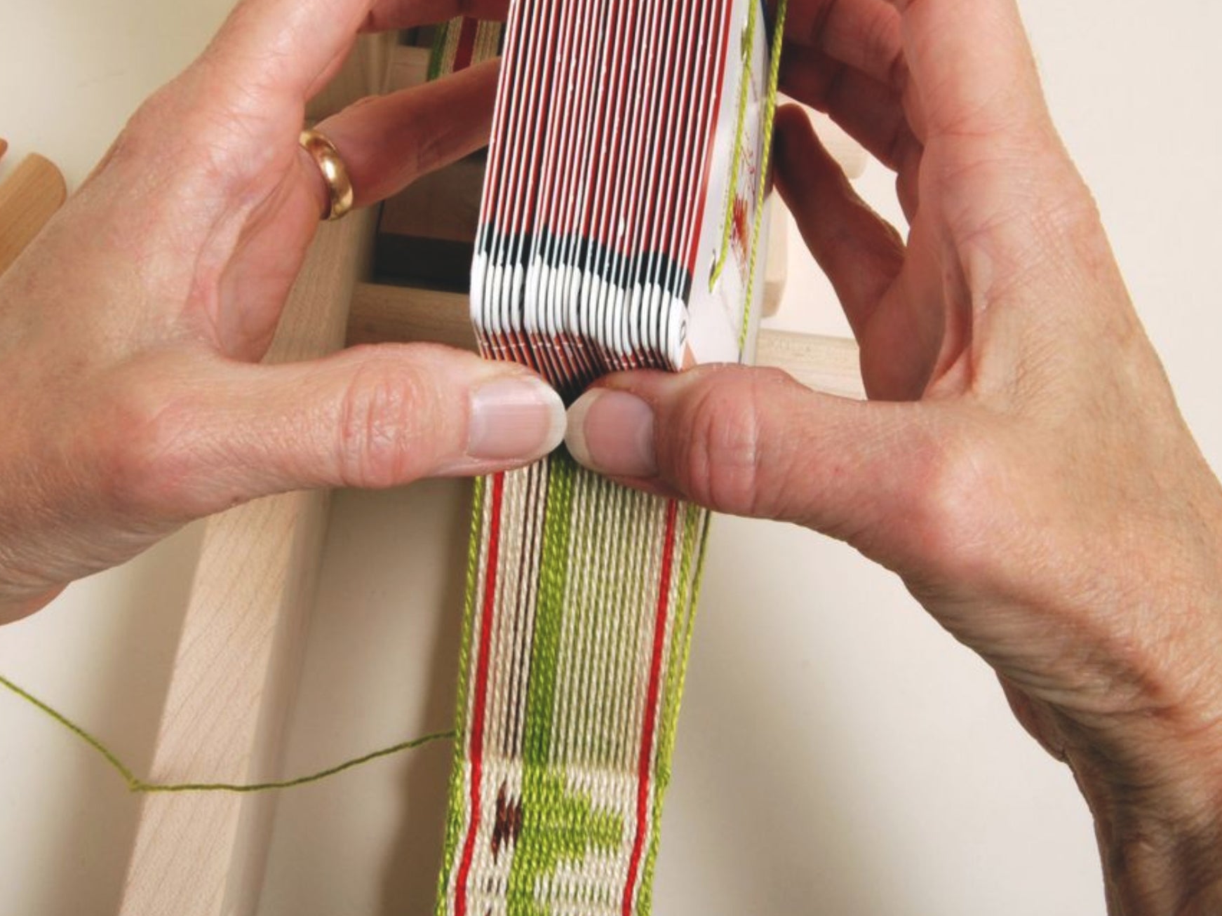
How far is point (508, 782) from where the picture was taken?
approximately 0.354m
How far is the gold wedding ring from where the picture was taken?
approximately 0.377m
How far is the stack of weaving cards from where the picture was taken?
approximately 0.313m
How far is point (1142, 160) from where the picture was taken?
approximately 0.503m
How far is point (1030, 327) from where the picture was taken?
approximately 0.319m
